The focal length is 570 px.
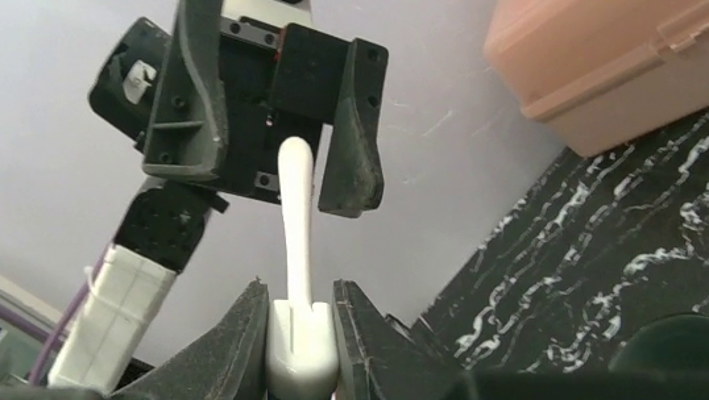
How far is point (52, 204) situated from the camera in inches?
28.67

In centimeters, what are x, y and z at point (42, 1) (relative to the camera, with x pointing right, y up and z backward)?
(-38.2, 24.3, -67.6)

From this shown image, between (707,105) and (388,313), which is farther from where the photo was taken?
(388,313)

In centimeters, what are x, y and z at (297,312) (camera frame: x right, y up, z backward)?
(-1.3, -2.6, -13.0)

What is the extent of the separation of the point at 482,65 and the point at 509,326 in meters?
0.38

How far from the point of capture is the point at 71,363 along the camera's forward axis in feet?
1.46

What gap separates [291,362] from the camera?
0.12 m

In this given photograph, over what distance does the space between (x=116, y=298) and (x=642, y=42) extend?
1.890 ft

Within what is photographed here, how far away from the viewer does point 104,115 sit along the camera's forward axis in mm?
380

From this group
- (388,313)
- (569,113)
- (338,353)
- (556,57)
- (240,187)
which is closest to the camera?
(338,353)

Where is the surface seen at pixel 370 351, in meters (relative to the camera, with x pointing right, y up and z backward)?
(0.003, -0.025, -0.094)

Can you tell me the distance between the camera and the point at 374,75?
0.33 m

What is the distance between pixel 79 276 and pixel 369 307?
748mm

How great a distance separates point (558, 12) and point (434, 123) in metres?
0.25

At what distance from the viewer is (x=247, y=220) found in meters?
0.79

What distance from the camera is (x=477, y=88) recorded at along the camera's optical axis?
0.85 metres

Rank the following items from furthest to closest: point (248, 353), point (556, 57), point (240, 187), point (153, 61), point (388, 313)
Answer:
point (388, 313) → point (556, 57) → point (153, 61) → point (240, 187) → point (248, 353)

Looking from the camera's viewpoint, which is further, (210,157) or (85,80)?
(85,80)

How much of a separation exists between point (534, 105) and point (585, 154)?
0.11 metres

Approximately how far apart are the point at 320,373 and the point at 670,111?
68.3 centimetres

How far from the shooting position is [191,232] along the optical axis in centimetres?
40.4

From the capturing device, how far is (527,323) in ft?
2.17

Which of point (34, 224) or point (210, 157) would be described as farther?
point (34, 224)
